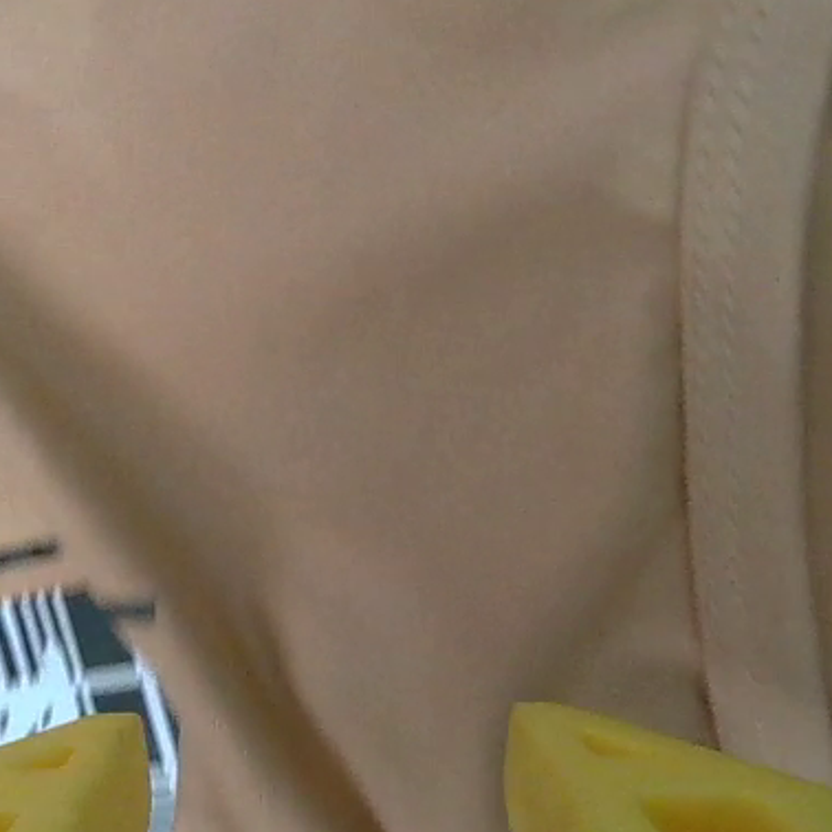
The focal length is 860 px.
To line the hand up with the t-shirt @ <337, 337>, how far left or right, and how far up or down?
a: 0.1 inches right and 1.3 inches up b: 0.1 inches right and 1.3 inches down
a
Depth estimate for the t-shirt @ <337, 337>, please.
a: 18.3 inches b: 4.7 inches c: 9.2 inches d: 36.2 inches
b
